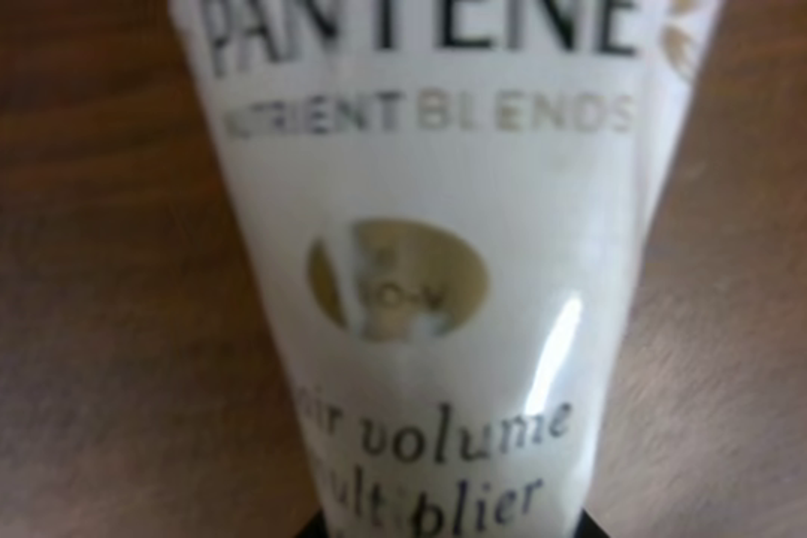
The depth of the tube at [446, 132] is 0.058 m.
In the gripper's frame, the tube at [446, 132] sits relative to its pointing line, up or down, at 0.061 m up.
